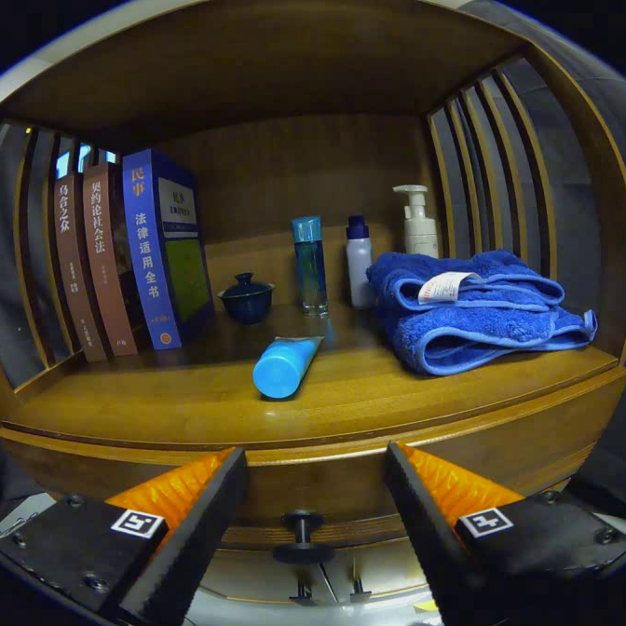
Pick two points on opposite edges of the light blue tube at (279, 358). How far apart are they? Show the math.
Actual size ≈ 3.1 cm
Edges: (264, 351), (305, 372)
Apparent size = √((305 - 264)² + (372 - 351)²) = 46 px
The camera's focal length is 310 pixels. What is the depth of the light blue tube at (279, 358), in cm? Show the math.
Distance = focal length × actual size / apparent size = 310 × 3.1 / 46 = 20.9 cm
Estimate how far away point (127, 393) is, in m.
0.230
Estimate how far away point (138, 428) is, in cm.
17.7
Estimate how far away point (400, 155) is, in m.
0.415
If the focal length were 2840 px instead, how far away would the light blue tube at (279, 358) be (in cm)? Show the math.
Distance = focal length × actual size / apparent size = 2840 × 3.1 / 46 = 191.4 cm
